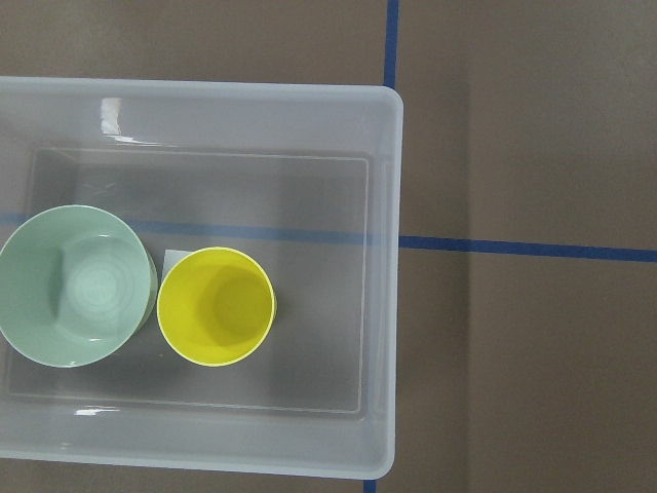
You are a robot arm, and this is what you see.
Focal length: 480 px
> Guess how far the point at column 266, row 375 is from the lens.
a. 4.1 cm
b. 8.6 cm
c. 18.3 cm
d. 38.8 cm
d
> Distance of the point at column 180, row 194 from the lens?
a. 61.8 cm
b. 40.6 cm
b
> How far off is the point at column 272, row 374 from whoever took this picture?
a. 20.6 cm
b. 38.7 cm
b
